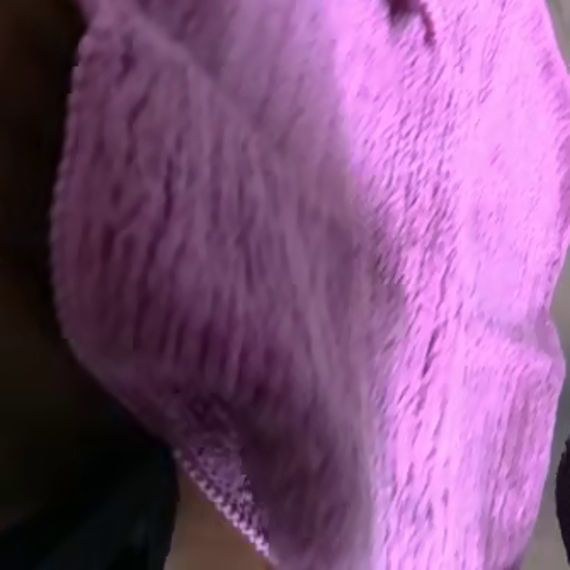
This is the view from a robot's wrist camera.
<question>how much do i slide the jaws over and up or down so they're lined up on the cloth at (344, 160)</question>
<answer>0.1 inches left; 1.5 inches up</answer>
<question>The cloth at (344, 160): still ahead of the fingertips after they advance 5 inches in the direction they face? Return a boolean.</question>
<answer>false</answer>
